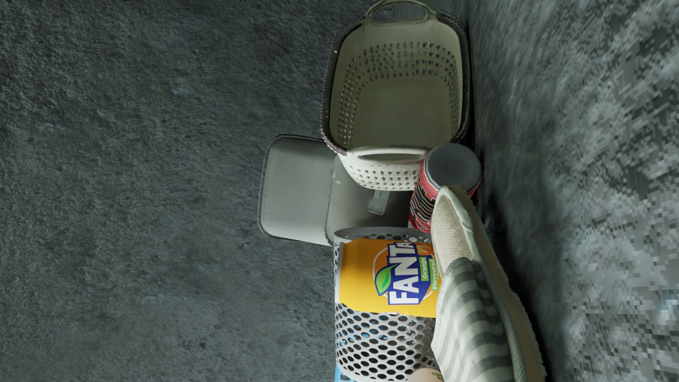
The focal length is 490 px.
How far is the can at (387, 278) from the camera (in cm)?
53.0
